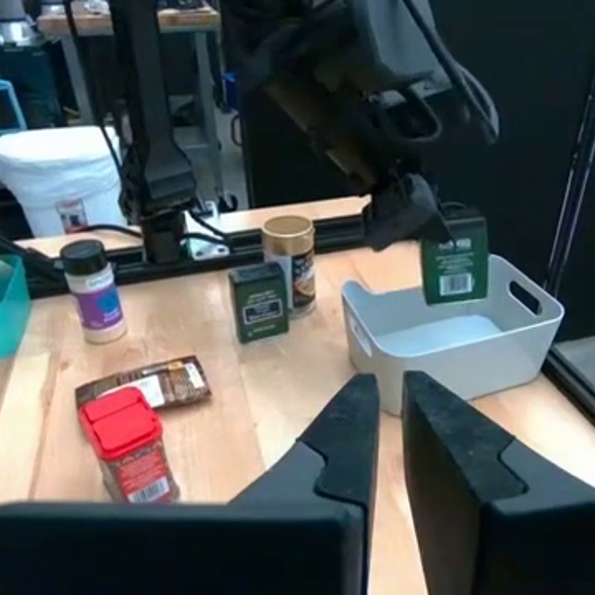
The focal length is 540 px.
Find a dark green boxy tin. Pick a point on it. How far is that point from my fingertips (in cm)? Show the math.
Where the fingertips would meet: pixel (388, 391), depth ≈ 10.9 cm
Dark green boxy tin: pixel (453, 263), depth ≈ 48.9 cm
Ahead = object depth − fingertip depth = 48.9 − 10.9 = 38.0 cm
Right of the fingertips ≈ 9.7 cm
Down from the fingertips ≈ -5.2 cm
Total distance = √(ahead² + right² + down²) = √(38.0² + 9.7² + (-5.2)²) = 39.6 cm
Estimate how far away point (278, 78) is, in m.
0.37
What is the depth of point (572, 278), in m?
1.76
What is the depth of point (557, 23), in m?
1.30
